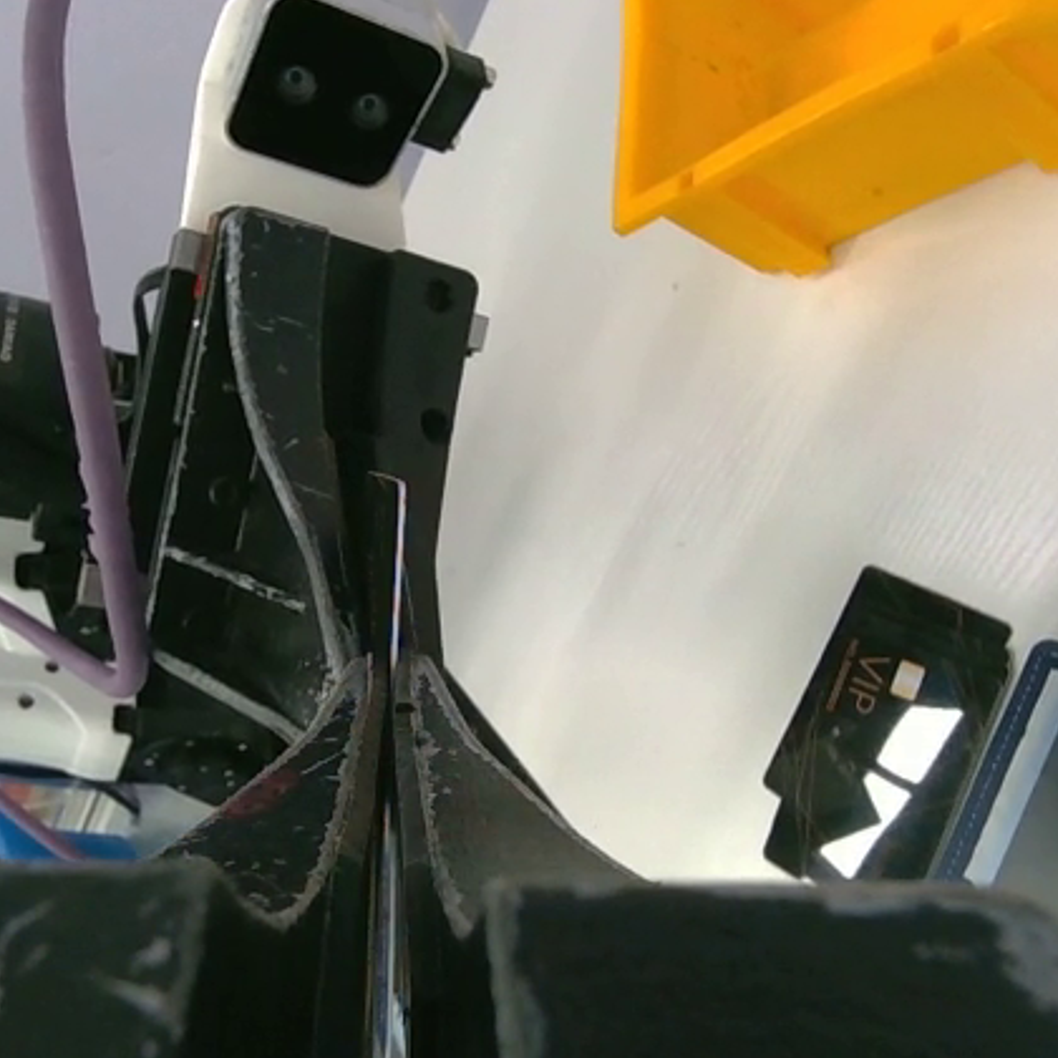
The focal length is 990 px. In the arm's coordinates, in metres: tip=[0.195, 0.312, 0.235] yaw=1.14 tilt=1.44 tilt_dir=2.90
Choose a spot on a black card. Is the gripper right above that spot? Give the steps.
Black card: pixel (880, 749)
Where the gripper would land: (1031, 826)
Error right in the picture ≈ -0.045 m
Error up in the picture ≈ 0.032 m
Picture right, in the arm's axes = (cos(yaw), sin(yaw)) = (cos(1.14), sin(1.14)) = (0.418, 0.909)
Picture up, in the arm's axes = (-sin(yaw), cos(yaw)) = (-0.909, 0.418)
Move = error right · picture right + error up · picture up = -0.045 · (0.418, 0.909) + 0.032 · (-0.909, 0.418) = (-0.048, -0.028) m
Goal = tip + move = (0.195, 0.312) + (-0.048, -0.028) = (0.147, 0.284) m
Length of the move = √((-0.048)² + (-0.028)²) = 0.056 m
Lined up (within 0.02 m)? 0.056 ≥ 0.02, so no
